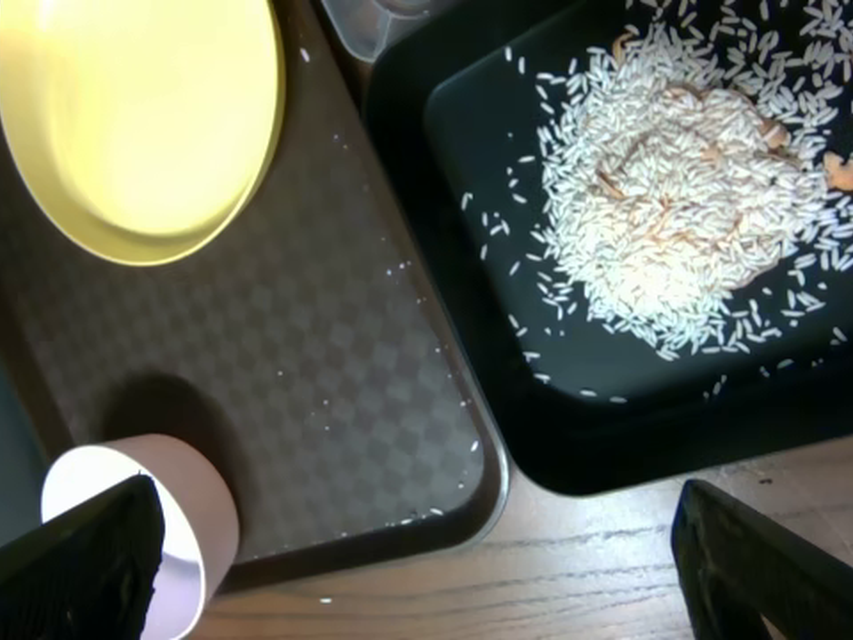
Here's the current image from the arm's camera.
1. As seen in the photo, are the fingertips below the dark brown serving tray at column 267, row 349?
Yes.
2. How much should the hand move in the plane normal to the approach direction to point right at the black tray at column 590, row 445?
To line the gripper up with the black tray at column 590, row 445 in its own frame, it should move 7.7 cm right and 8.3 cm down.
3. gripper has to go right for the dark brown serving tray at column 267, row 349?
No.
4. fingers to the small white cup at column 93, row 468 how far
28.1 cm in a straight line.
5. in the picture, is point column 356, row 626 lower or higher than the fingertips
Point column 356, row 626 is lower in the picture.
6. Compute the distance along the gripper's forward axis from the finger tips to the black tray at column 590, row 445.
Close to 13.3 cm.
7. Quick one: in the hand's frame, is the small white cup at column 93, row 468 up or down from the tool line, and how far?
The TCP, moving up or down in the gripper's frame to center on the small white cup at column 93, row 468, needs to go 13.3 cm down.
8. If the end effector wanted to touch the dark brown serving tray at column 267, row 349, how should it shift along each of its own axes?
Move the gripper 7.8 cm left, 7.3 cm down and 20.3 cm forward.
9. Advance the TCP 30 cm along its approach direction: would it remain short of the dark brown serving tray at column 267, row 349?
No.
